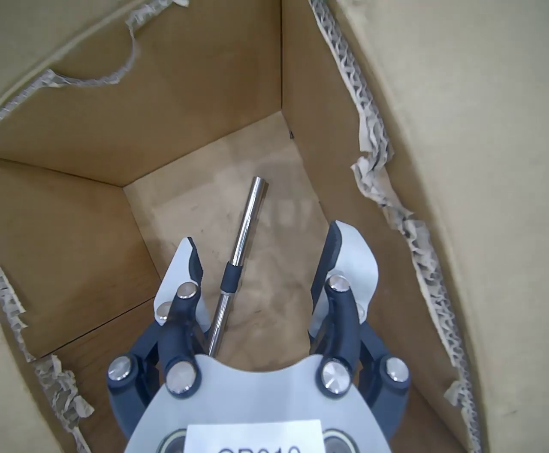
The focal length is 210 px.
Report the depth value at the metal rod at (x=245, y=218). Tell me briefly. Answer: The metal rod at (x=245, y=218) sits about 0.236 meters away.
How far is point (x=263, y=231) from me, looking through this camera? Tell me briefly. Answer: I'd say 0.252 meters.
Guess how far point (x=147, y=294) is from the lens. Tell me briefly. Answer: Approximately 0.233 meters.
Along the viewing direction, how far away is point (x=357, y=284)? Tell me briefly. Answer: Point (x=357, y=284) sits about 0.082 meters away.
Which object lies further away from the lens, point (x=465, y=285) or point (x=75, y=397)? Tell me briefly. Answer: The more distant is point (x=75, y=397).
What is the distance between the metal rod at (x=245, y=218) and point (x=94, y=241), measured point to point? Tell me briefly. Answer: approx 0.146 meters
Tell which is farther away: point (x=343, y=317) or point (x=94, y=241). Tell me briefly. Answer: The more distant is point (x=94, y=241).
